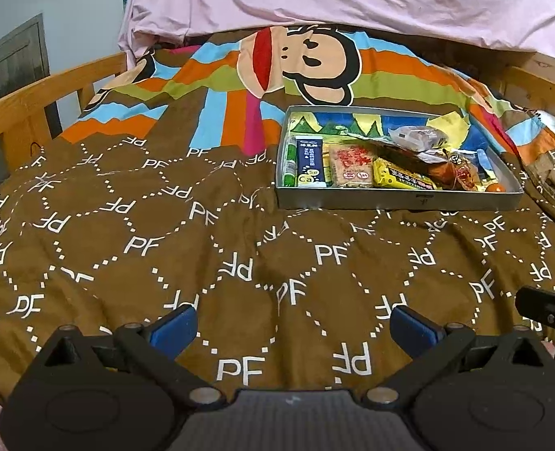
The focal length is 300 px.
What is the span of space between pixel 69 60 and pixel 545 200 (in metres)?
1.626

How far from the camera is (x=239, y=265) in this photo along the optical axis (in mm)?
266

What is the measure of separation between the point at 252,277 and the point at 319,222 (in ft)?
0.328

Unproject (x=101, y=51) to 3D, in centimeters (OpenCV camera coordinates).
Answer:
(-73.9, -72.1, 94.6)

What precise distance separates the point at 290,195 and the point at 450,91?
1.725ft

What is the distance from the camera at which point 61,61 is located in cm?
94.6

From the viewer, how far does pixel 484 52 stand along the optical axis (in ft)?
2.172

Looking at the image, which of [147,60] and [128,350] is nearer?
[128,350]

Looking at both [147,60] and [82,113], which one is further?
[147,60]

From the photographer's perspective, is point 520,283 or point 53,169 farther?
point 53,169

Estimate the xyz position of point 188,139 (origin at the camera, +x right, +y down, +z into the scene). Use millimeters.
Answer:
(-138, -133, 441)

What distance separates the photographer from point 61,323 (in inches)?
6.24

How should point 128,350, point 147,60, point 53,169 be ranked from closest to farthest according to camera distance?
point 128,350, point 53,169, point 147,60

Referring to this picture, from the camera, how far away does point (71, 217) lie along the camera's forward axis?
240 millimetres

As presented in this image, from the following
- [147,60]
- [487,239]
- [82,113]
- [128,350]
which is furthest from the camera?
[147,60]

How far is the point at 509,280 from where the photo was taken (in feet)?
0.699

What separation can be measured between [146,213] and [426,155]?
358 millimetres

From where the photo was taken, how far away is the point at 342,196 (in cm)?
34.9

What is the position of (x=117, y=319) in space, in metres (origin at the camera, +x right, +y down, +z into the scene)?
(-0.115, 0.066, 0.187)

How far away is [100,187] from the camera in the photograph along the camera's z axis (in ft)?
0.952

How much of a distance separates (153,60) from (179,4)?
0.695 ft

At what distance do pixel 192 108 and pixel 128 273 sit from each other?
1.248 ft

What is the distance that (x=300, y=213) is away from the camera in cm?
34.2
